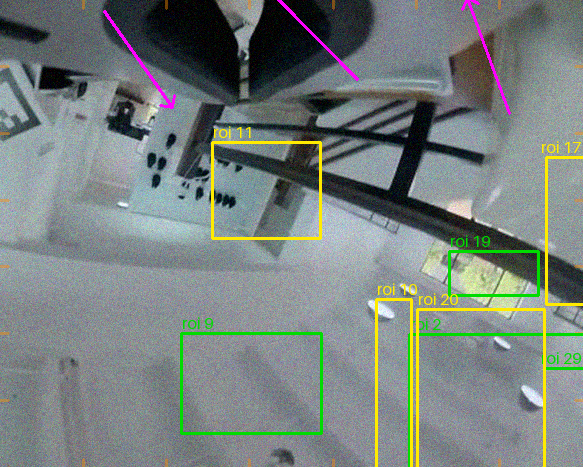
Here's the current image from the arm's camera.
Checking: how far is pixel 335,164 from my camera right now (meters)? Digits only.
2.42

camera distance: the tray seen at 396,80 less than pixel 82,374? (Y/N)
Y.

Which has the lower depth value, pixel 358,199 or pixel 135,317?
pixel 358,199

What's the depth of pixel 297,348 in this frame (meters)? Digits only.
3.73

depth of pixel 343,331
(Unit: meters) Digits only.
4.48

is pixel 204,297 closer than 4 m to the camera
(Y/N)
Y.

